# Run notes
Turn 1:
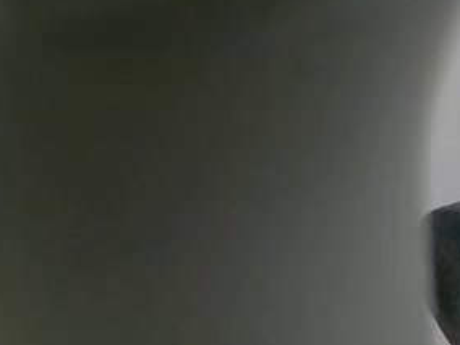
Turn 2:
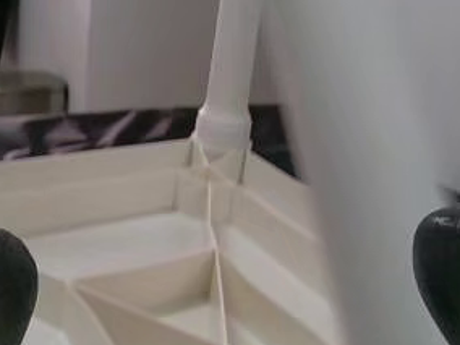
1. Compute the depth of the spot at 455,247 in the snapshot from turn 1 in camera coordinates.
7.7 centimeters.
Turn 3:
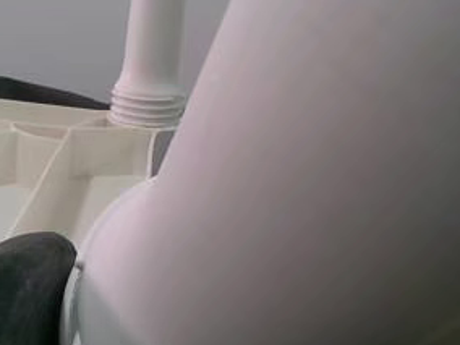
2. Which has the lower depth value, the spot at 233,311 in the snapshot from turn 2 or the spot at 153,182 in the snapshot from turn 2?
The spot at 233,311 in the snapshot from turn 2.
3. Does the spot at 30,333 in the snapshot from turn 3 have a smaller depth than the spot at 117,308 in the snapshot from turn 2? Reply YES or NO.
YES.
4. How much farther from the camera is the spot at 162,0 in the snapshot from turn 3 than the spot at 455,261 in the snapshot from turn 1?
33.9 centimeters.
